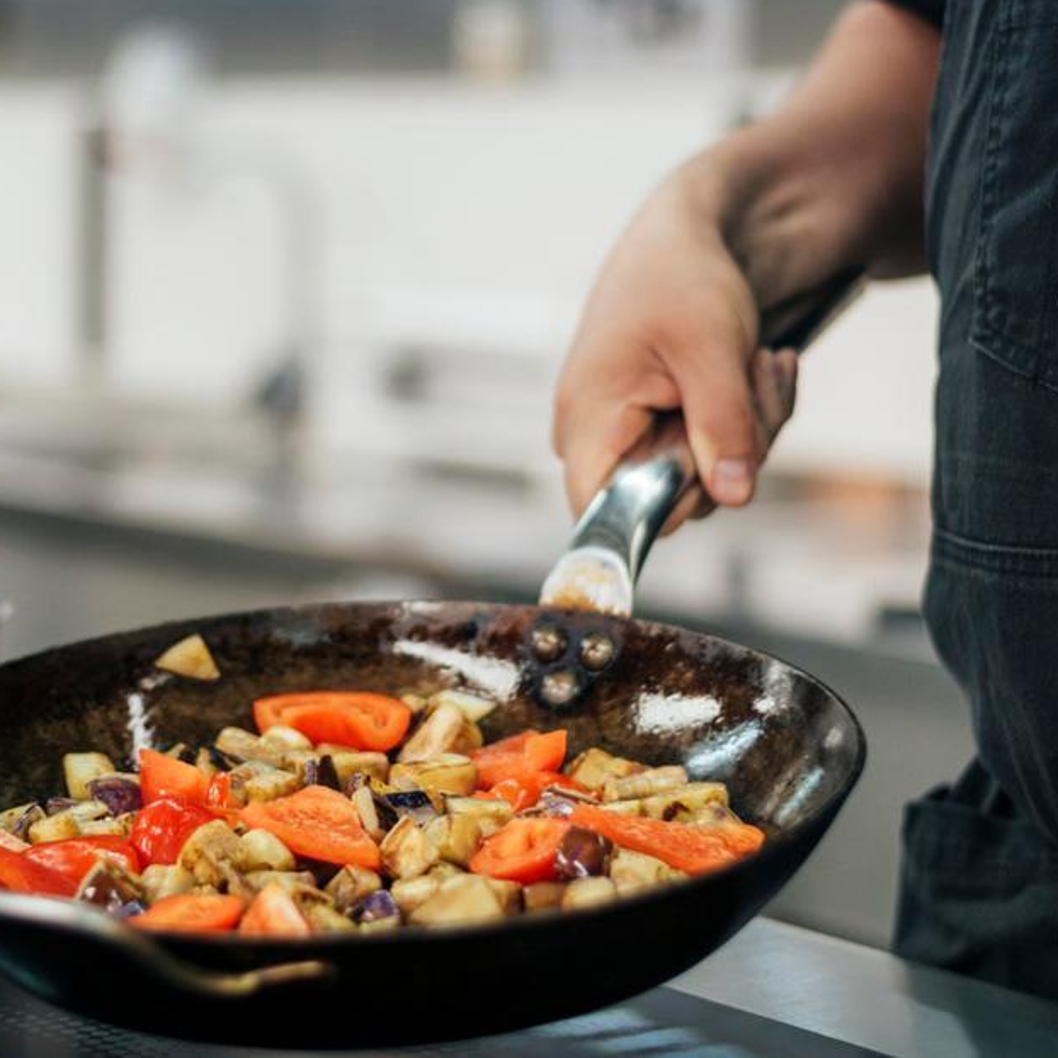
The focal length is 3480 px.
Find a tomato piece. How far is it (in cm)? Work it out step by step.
Pixel: (674, 837)
Opposite edges: (572, 822), (754, 853)
Apparent size = √((754 - 572)² + (853 - 822)²) = 185 px
Physical size ≈ 5.6 cm
Depth = focal length × physical size / apparent size = 3480 × 5.6 / 185 = 105.3 cm
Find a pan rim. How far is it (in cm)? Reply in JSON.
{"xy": [390, 936], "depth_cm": 90.8}
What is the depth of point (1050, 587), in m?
1.215
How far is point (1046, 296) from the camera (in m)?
1.226
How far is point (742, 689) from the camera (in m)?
1.140
